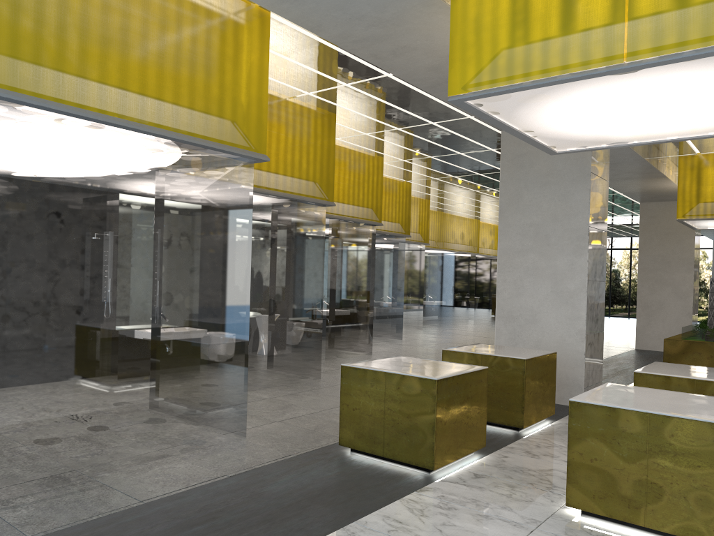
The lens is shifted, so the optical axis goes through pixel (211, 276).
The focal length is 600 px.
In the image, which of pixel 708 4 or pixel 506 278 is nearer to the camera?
pixel 708 4

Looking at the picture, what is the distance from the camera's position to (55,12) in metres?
5.96

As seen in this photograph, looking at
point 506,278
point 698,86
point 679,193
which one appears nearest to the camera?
point 698,86

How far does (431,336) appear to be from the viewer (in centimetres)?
2402

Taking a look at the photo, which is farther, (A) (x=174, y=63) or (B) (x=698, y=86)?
(A) (x=174, y=63)

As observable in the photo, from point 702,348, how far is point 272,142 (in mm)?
13724

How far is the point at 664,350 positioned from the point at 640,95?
567 inches

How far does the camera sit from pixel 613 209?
1100 inches

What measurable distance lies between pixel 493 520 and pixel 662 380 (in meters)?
3.91

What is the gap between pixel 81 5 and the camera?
6.17 m

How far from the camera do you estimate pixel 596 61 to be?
205 inches

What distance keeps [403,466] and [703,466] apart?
2.91 metres

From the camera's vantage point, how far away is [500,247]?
12.1 meters

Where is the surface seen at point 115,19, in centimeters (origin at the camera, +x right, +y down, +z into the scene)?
(-104, -280, 646)

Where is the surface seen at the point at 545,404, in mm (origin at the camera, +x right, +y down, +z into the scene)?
(5375, 2055, 9612)

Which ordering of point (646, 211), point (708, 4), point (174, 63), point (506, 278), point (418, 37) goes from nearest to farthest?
point (708, 4), point (174, 63), point (418, 37), point (506, 278), point (646, 211)

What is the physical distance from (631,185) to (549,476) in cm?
1518

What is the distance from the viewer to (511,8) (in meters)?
5.72

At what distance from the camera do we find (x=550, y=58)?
17.9 feet

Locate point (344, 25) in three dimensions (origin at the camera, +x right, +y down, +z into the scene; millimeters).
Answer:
(1626, -3082, 7297)

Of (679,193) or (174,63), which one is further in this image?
(679,193)

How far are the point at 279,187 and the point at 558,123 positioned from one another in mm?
5639

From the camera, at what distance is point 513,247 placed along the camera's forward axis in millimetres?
11942
